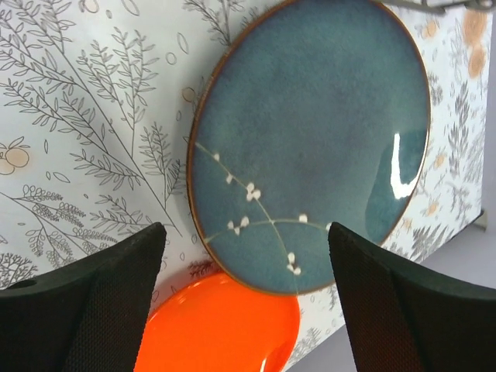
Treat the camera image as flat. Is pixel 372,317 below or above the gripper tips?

below

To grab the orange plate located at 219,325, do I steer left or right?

left

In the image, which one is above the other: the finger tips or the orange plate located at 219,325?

the finger tips

